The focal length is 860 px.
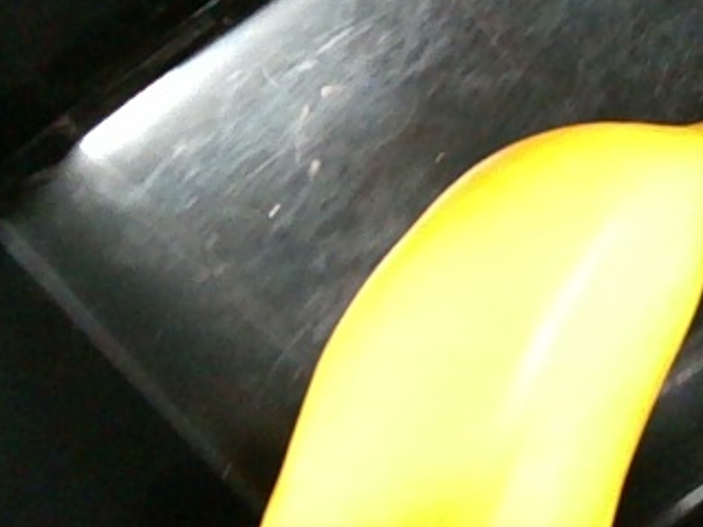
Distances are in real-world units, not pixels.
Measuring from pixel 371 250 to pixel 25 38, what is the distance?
0.367 feet

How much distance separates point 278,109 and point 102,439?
0.10m

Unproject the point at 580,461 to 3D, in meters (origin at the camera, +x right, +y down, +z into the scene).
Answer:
(0.027, 0.024, 0.098)

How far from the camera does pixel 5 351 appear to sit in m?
0.23

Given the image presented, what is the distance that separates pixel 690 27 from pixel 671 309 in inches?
6.47

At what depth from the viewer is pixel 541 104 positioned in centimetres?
24.7

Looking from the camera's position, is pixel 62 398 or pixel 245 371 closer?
pixel 62 398

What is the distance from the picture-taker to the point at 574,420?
0.325 ft

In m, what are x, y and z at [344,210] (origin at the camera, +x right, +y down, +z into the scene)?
(-0.001, -0.016, 0.256)

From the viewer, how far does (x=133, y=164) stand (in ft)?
0.84

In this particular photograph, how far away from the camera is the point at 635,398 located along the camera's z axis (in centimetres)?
10.3

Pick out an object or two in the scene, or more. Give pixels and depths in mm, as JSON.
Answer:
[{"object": "banana", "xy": [516, 391], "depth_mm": 99}, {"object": "glossy tray floor", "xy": [538, 36], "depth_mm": 242}]

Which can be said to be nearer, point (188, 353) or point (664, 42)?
point (664, 42)

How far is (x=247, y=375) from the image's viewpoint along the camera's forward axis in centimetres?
27.0

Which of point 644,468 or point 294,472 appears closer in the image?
point 294,472

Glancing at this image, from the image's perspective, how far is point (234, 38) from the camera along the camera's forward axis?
24.6 centimetres

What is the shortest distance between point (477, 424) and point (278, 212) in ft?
0.54

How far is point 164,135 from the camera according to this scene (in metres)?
0.25
